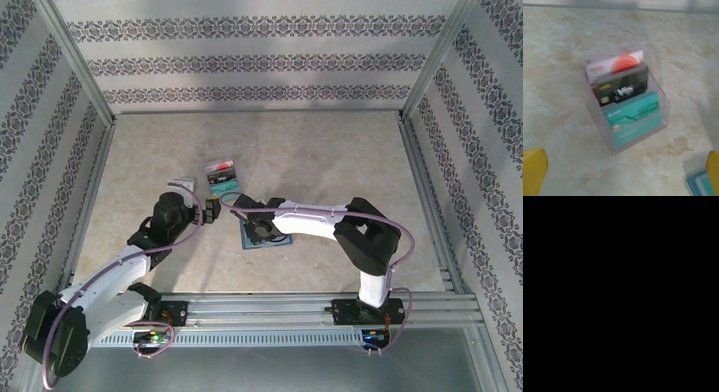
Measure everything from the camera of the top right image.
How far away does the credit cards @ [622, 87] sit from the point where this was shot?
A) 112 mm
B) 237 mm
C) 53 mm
B)
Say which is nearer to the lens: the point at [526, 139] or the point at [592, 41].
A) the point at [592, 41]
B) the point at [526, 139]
B)
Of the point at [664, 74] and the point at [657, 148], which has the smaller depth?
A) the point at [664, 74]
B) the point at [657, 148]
B)
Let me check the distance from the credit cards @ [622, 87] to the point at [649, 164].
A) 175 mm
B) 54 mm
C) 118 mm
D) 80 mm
C)
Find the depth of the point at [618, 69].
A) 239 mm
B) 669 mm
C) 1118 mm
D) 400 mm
A)
